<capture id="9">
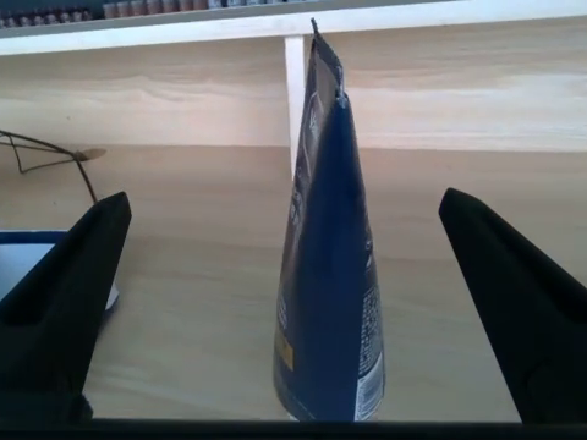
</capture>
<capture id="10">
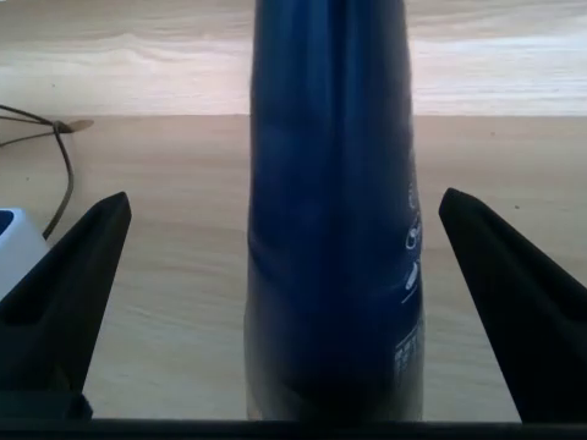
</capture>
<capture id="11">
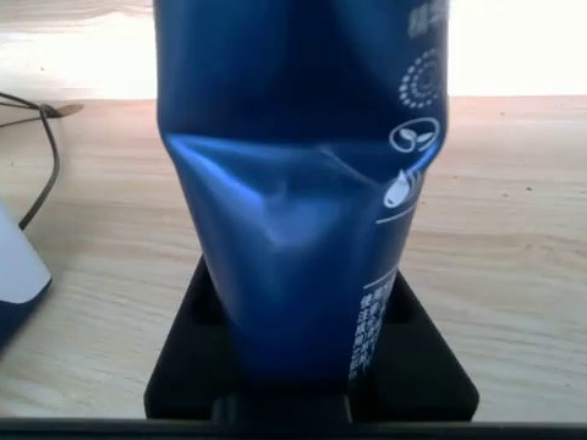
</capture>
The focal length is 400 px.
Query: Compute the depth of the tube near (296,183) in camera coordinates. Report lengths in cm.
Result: about 5.0 cm
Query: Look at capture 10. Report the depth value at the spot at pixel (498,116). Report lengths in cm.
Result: about 41.1 cm
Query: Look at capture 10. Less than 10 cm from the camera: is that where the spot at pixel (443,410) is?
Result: no
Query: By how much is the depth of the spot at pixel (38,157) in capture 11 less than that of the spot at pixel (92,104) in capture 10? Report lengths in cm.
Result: 14.4 cm
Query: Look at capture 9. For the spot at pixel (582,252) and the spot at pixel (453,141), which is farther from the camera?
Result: the spot at pixel (453,141)
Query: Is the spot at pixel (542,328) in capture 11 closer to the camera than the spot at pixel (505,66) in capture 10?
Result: yes
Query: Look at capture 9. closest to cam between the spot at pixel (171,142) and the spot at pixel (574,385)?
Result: the spot at pixel (574,385)
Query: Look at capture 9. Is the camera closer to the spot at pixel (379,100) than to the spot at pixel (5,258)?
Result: no
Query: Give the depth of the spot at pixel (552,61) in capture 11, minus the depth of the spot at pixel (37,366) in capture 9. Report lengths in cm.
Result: 29.7 cm
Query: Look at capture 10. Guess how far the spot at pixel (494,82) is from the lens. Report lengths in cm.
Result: about 39.2 cm
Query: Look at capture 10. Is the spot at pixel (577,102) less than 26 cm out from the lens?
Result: no
